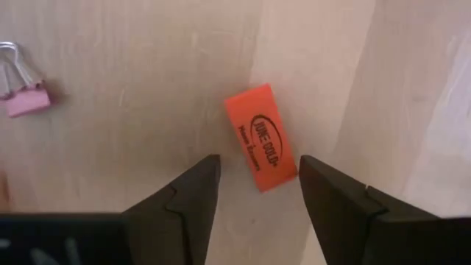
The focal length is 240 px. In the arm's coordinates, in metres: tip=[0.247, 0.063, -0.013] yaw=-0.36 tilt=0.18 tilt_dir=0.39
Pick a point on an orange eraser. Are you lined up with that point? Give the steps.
Orange eraser: pixel (259, 138)
Spot straight below the gripper: (258, 172)
Error right in the image ~ -0.002 m
Error up in the image ~ 0.019 m
Image right, in the arm's axes = (cos(yaw), sin(yaw)) = (cos(-0.36), sin(-0.36)) = (0.936, -0.352)
Image up, in the arm's axes = (-sin(yaw), cos(yaw)) = (0.352, 0.936)
Move = error right * image right + error up * image up = -0.002 * (0.936, -0.352) + 0.019 * (0.352, 0.936) = (0.005, 0.018) m
Target = tip + move = (0.247, 0.063) + (0.005, 0.018) = (0.252, 0.081) m
Distance to move = sqrt(0.005**2 + 0.018**2) = 0.019 m
Lined up (within 0.02 m)? 0.019 < 0.02, so yes
